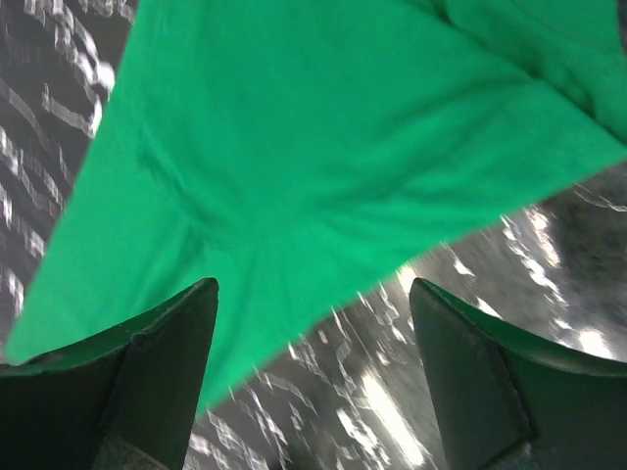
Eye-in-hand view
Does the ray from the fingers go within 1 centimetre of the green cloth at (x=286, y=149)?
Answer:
No.
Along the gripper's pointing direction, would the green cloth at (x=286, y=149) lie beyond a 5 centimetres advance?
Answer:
Yes.
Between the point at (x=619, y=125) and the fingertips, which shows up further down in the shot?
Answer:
The fingertips.
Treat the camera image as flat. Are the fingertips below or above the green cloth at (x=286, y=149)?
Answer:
Below.
